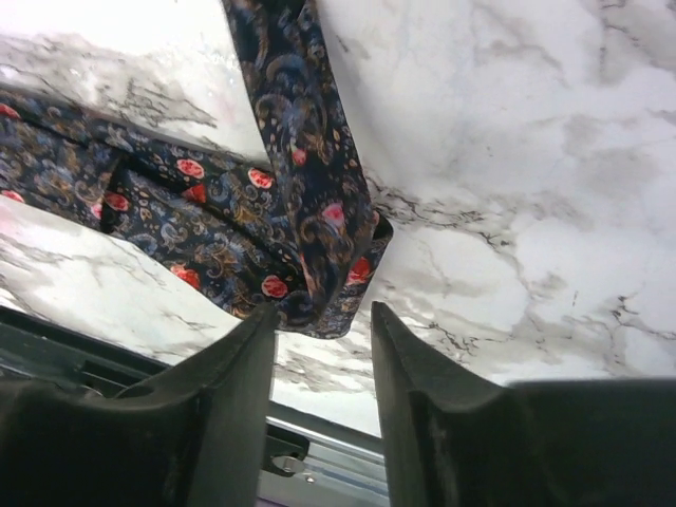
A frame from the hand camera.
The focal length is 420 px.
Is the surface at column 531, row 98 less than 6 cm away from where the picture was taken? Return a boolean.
False
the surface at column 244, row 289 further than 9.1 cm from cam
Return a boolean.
True
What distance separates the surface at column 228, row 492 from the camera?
8.0 cm
